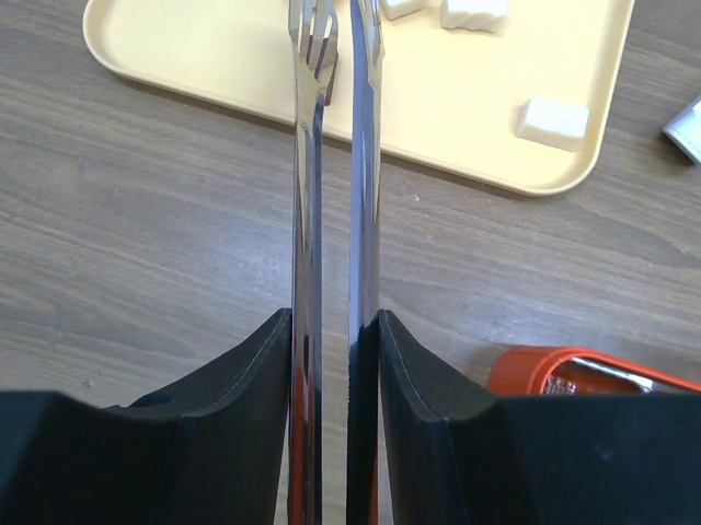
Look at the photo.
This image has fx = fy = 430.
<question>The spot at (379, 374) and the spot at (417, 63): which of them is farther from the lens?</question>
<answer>the spot at (417, 63)</answer>
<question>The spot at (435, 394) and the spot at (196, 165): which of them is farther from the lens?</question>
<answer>the spot at (196, 165)</answer>
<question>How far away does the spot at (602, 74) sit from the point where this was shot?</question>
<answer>252 millimetres</answer>
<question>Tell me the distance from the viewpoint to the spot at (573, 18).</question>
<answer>261 millimetres</answer>
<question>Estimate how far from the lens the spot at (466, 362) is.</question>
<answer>233 millimetres</answer>
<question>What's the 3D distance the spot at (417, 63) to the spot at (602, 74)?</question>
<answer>110 millimetres</answer>
